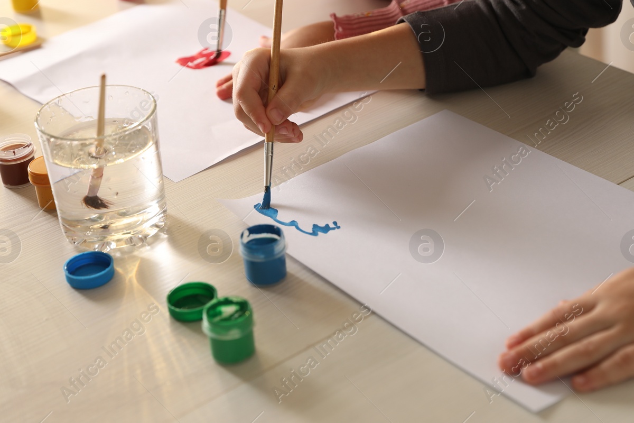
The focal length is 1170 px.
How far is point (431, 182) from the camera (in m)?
0.81
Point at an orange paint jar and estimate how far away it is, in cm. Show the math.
Position in the image: (42, 183)
Opposite edges: (35, 158), (48, 209)
Apparent size = sqrt((48 - 35)^2 + (209 - 158)^2) = 53 px
Physical size ≈ 3.6 cm
Distance from the camera = focal length * physical size / apparent size = 1170 * 3.6 / 53 = 79.5 cm
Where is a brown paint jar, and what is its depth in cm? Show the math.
Position in the image: (14, 159)
Opposite edges: (14, 134), (15, 187)
Apparent size = sqrt((15 - 14)^2 + (187 - 134)^2) = 53 px
Physical size ≈ 3.8 cm
Distance from the camera = focal length * physical size / apparent size = 1170 * 3.8 / 53 = 83.9 cm
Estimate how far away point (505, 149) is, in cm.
84.5
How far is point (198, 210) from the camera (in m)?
0.80
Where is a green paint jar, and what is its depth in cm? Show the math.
Position in the image: (229, 329)
Opposite edges: (225, 296), (233, 363)
Apparent size = sqrt((233 - 225)^2 + (363 - 296)^2) = 67 px
Physical size ≈ 3.9 cm
Distance from the camera = focal length * physical size / apparent size = 1170 * 3.9 / 67 = 68.1 cm
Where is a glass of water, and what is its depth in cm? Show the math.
Position in the image: (105, 166)
Opposite edges: (88, 88), (120, 247)
Apparent size = sqrt((120 - 88)^2 + (247 - 88)^2) = 162 px
Physical size ≈ 10.6 cm
Distance from the camera = focal length * physical size / apparent size = 1170 * 10.6 / 162 = 76.6 cm
